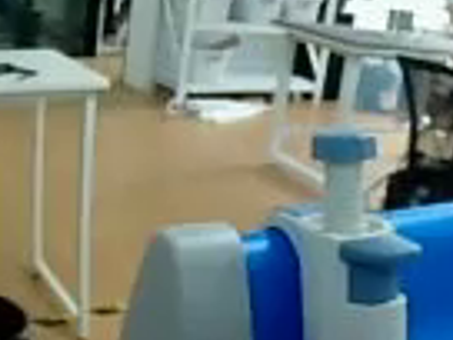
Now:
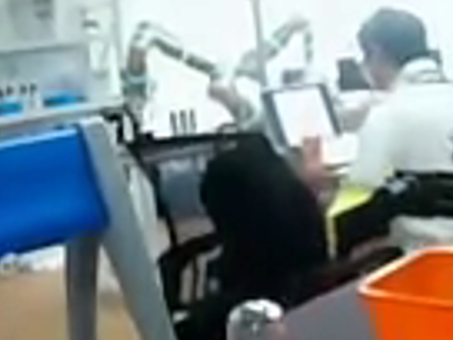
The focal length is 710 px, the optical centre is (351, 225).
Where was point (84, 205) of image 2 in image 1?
out of view
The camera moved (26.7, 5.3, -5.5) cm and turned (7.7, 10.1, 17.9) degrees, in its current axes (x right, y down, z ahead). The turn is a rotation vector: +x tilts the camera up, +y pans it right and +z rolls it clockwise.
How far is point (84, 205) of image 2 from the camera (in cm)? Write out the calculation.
Same point in image 1: out of view, so can't triangulate
Depth ≈ 43.7 cm
